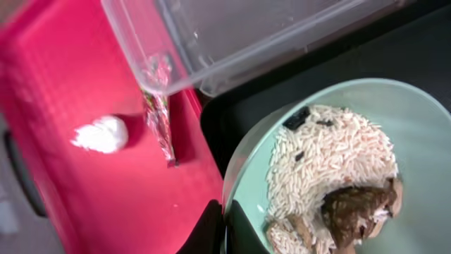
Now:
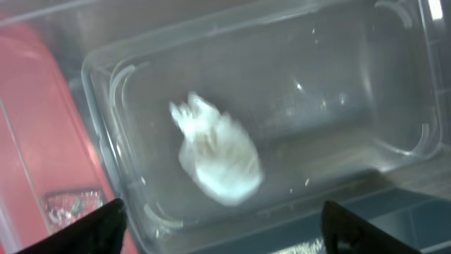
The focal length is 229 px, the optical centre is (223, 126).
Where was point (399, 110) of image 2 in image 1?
out of view
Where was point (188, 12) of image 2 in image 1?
out of view
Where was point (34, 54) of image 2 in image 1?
out of view
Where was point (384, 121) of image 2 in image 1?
out of view
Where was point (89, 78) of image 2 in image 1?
out of view
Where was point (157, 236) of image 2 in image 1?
[213, 84]
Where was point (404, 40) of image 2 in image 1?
out of view
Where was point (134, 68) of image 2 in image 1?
out of view
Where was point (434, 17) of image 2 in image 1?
out of view
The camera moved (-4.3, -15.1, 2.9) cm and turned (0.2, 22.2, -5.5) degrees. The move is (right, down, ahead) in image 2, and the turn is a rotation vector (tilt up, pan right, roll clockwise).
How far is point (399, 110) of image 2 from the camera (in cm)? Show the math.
In image 1: out of view, so can't triangulate
Depth by eye ~ 20.9 cm
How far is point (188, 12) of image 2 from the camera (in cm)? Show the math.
In image 1: out of view, so can't triangulate
Depth by eye ~ 18.1 cm
